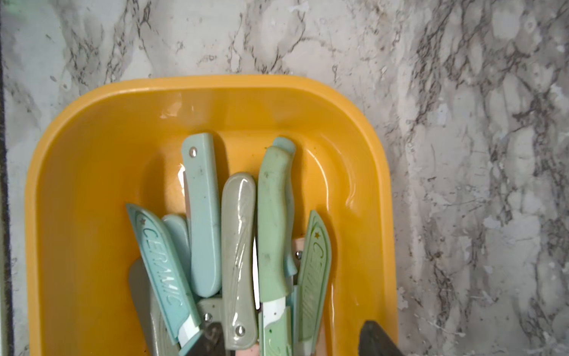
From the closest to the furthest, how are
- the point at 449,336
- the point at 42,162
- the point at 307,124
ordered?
the point at 42,162
the point at 307,124
the point at 449,336

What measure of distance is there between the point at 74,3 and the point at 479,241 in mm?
327

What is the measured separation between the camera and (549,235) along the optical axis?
7.25 inches

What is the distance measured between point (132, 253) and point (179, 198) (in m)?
0.043

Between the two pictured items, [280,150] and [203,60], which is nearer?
[280,150]

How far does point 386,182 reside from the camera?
11.6 centimetres

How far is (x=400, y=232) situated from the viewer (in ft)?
0.596

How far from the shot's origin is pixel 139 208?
15.9 centimetres

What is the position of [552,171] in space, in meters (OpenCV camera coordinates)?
(0.197, -0.004, 0.187)

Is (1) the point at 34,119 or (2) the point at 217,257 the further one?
(1) the point at 34,119

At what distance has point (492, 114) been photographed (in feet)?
0.616

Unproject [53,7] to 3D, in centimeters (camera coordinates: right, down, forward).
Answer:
(-16.1, -11.0, 18.4)

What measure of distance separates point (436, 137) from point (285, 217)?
12.3 centimetres

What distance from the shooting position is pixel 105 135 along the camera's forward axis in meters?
0.136

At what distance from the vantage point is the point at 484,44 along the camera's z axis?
190 mm

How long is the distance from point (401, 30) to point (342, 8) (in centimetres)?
4.5

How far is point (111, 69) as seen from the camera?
0.183 metres

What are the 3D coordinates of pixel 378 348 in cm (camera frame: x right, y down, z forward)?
(3.0, 5.1, 7.9)

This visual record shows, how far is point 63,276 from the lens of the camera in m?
0.121

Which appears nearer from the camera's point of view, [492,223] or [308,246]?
[308,246]

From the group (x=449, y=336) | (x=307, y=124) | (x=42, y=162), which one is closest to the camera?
(x=42, y=162)

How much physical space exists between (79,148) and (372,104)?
0.179 meters

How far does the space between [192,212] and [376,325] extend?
12.3cm
